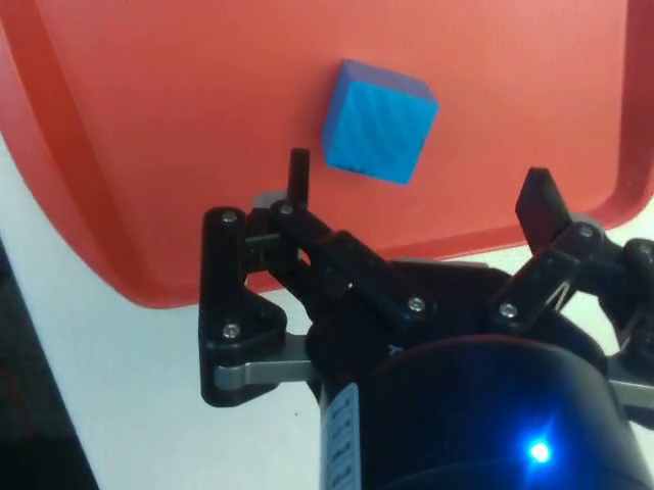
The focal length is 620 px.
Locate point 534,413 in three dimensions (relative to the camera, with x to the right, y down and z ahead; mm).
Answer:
(35, 27, 106)

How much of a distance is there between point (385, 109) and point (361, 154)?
1.09 inches

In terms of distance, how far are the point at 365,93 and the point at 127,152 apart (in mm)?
149

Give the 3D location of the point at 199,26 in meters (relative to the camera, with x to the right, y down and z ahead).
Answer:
(-0.069, -0.123, 0.333)

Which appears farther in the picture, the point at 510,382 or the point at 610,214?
the point at 610,214

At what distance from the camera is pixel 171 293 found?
42.2cm

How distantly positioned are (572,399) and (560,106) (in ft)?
0.980

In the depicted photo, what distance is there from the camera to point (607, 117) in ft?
1.234

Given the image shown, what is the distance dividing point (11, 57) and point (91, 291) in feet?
0.555

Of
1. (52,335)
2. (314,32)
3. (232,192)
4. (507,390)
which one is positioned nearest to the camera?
(507,390)

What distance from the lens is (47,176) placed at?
1.124ft

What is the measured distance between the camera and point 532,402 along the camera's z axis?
10.8 centimetres

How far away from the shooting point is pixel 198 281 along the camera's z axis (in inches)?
16.66

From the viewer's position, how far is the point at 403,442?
0.346 feet

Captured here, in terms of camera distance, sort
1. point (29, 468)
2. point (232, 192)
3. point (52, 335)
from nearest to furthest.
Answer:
1. point (232, 192)
2. point (52, 335)
3. point (29, 468)

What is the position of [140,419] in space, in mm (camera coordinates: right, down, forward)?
(-147, 127, 488)

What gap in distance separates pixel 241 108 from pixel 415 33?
4.17 inches

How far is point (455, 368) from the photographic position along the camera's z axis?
115 millimetres

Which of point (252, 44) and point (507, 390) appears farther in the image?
point (252, 44)

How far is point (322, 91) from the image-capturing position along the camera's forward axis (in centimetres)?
35.7

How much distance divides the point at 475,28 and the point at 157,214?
0.717 ft

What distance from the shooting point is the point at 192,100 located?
35.5 cm
